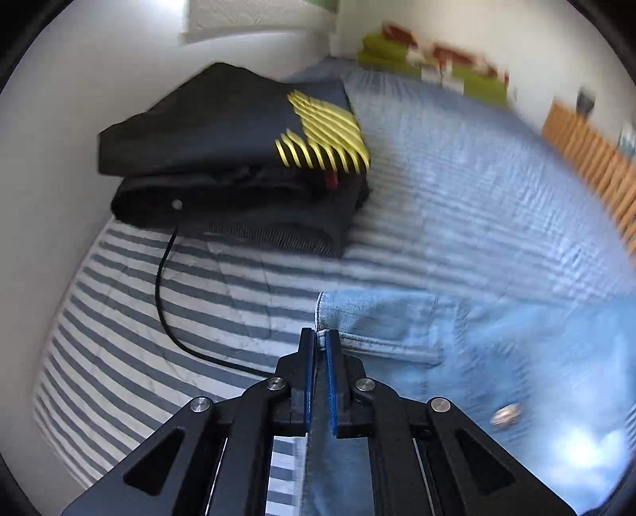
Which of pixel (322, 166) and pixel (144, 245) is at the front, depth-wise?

pixel (322, 166)

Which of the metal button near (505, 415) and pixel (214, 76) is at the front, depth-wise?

the metal button near (505, 415)

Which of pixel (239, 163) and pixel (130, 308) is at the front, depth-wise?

pixel (239, 163)

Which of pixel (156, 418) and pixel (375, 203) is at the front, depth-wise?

pixel (156, 418)

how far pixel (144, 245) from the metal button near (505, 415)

40.4 cm

